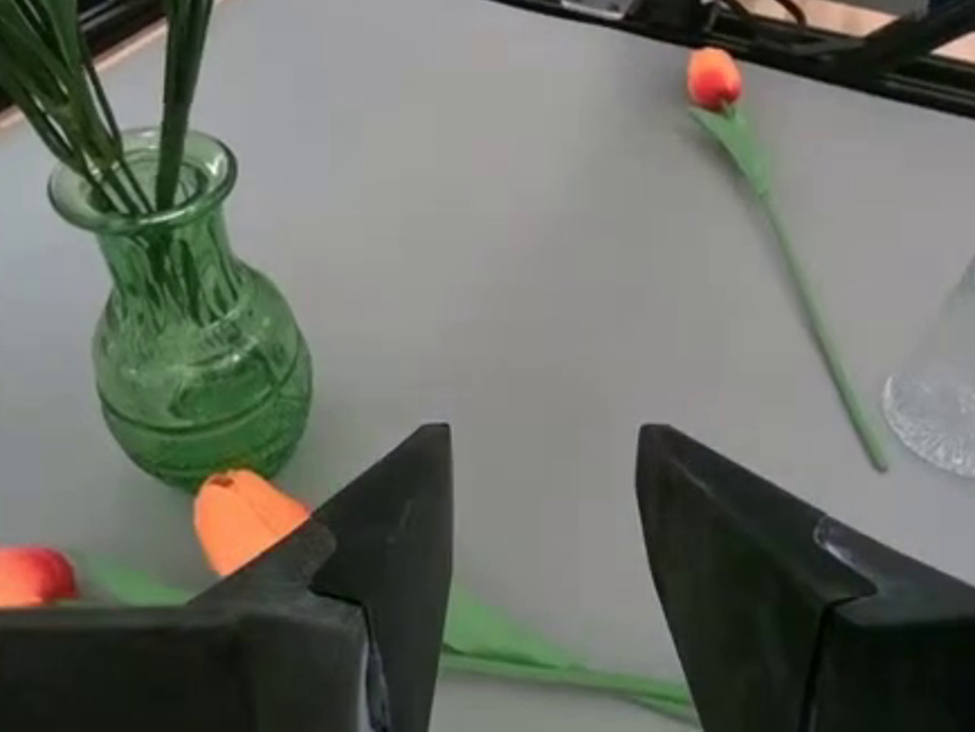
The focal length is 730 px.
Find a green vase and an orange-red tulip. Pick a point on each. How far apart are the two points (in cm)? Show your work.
Green vase: pixel (198, 346), depth ≈ 22.8 cm
Orange-red tulip: pixel (10, 575), depth ≈ 23.3 cm
Gap across the image ≈ 9.7 cm
Depth gap = 23.3 - 22.8 = 0.5 cm
Total distance = √(gap across the image² + depth gap²) = √(9.7² + 0.5²) = 9.7 cm
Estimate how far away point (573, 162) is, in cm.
45.4
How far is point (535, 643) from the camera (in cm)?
25.1
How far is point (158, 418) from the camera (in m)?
0.23
